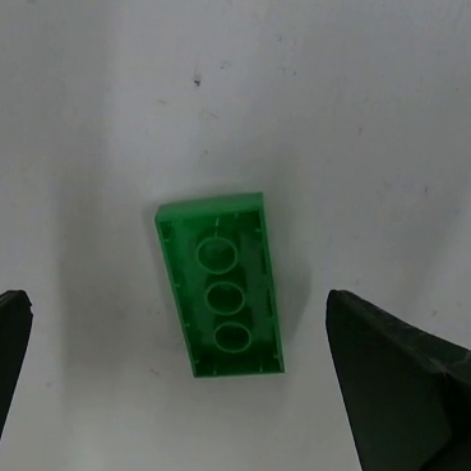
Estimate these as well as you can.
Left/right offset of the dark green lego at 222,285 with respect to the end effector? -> Right 0.015 meters
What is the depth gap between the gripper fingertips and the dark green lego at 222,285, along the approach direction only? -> 0.010 meters
